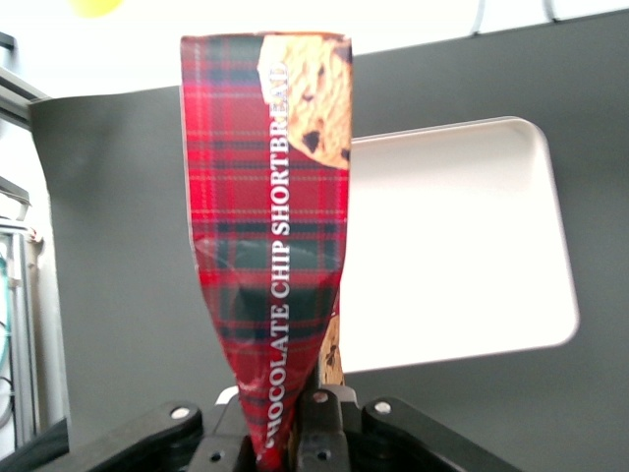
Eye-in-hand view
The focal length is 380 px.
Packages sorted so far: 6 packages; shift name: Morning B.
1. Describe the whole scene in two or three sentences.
A dark gripper holds a red tartan package of chocolate chip shortbread upright in front of the camera. Behind it, a white tray with rounded corners rests on a dark grey surface. Metal framing is partly visible at the left edge, and the background at the top is bright white.
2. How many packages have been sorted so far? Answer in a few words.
6 packages
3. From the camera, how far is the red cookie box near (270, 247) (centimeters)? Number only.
8.0
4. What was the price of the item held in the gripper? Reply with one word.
Unknown
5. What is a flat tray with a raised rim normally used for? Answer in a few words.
Holding or carrying items
